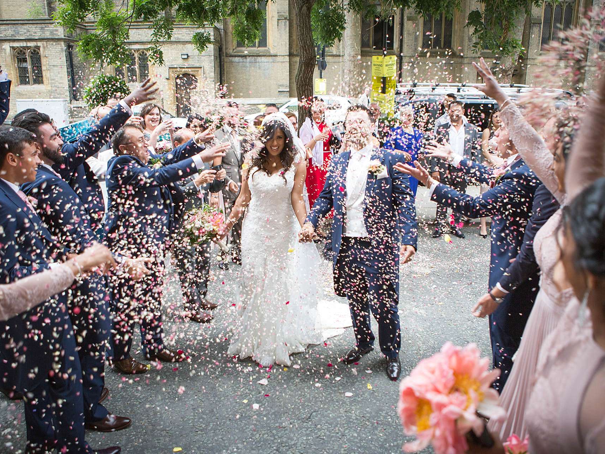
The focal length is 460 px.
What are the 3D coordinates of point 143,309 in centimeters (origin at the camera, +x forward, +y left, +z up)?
(415, 142, -74)

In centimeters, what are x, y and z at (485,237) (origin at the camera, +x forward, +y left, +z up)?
(797, -314, -18)

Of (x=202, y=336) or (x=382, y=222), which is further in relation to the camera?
(x=202, y=336)

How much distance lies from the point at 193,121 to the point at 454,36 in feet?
85.3

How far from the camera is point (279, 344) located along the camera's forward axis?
420 cm

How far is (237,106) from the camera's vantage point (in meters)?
6.63

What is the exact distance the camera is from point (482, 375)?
1302 millimetres

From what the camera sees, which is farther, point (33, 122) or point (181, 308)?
point (181, 308)

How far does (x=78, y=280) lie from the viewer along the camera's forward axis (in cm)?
287

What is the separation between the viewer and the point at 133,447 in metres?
3.13

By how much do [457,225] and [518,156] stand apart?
5.01 meters

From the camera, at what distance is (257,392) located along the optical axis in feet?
12.2

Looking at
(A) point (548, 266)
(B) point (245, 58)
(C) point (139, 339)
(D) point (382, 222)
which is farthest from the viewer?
(B) point (245, 58)

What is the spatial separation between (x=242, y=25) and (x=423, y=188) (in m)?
6.24

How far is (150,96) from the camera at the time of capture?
13.0 ft

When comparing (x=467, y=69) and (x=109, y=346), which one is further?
(x=467, y=69)

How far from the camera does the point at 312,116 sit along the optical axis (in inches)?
357

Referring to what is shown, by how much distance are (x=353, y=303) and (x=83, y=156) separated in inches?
100

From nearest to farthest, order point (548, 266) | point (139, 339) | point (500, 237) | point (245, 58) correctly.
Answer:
1. point (548, 266)
2. point (500, 237)
3. point (139, 339)
4. point (245, 58)

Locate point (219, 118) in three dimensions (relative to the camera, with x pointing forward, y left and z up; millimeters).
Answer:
(6440, 1154, 1506)

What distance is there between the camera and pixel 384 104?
8.96 m

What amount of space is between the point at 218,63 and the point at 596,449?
88.7 feet

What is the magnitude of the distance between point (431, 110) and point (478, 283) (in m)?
7.02
